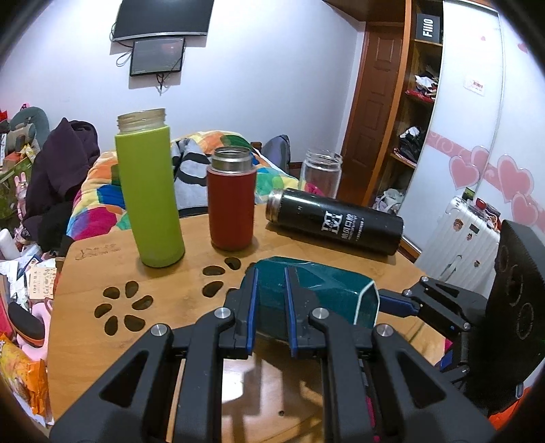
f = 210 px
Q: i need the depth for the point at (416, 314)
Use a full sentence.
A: In this image, the depth of the point at (416, 314) is roughly 12.4 cm.
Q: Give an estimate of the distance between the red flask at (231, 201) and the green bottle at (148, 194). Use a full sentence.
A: As the crow flies, the red flask at (231, 201) to the green bottle at (148, 194) is 9.5 cm.
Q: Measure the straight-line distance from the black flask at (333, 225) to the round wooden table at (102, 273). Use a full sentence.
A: From the black flask at (333, 225) to the round wooden table at (102, 273) it is 32.5 cm.
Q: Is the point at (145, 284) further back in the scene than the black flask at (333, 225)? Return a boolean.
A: False
